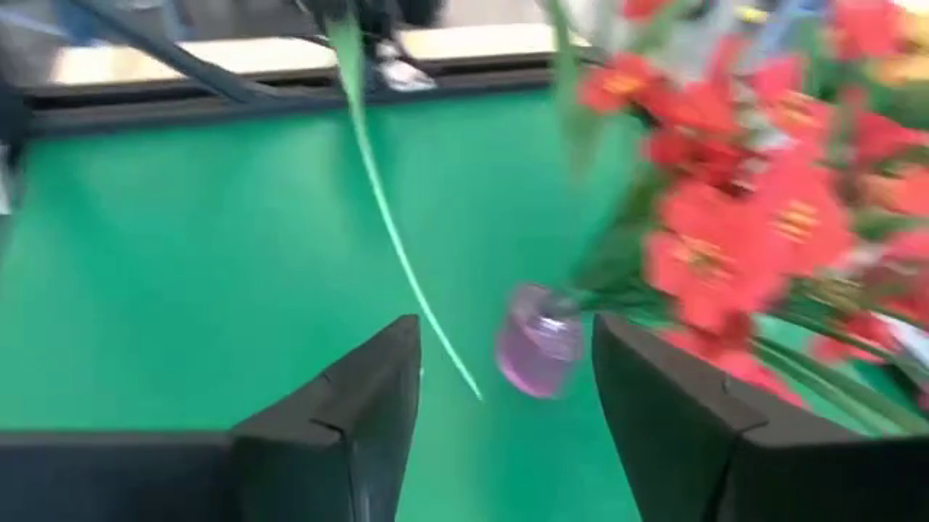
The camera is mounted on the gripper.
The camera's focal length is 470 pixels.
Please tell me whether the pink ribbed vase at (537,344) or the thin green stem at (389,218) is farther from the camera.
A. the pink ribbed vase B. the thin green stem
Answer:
B
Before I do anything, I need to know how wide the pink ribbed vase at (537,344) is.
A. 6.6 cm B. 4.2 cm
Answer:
A
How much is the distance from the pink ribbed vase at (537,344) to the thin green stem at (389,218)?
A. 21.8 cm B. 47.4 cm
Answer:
A
